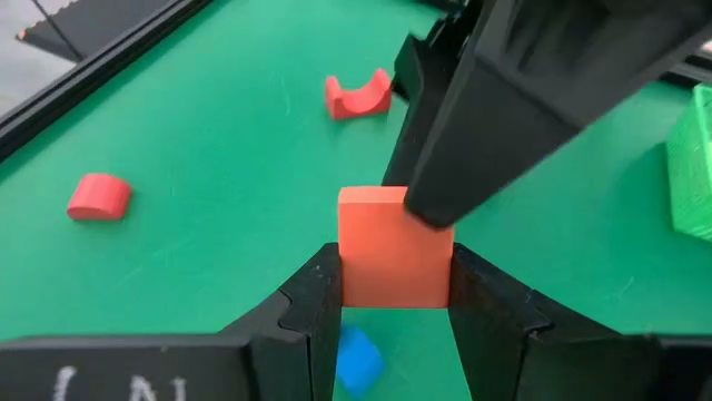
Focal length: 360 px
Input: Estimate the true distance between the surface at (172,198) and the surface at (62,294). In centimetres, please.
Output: 9.8 cm.
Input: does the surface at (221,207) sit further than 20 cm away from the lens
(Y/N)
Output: Y.
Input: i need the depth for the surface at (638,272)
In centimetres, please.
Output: 29.1 cm.
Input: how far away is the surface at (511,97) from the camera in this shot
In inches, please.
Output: 2.9 in.
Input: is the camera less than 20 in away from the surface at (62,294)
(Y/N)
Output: Y.
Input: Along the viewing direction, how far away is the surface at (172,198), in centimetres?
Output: 29.6 cm.
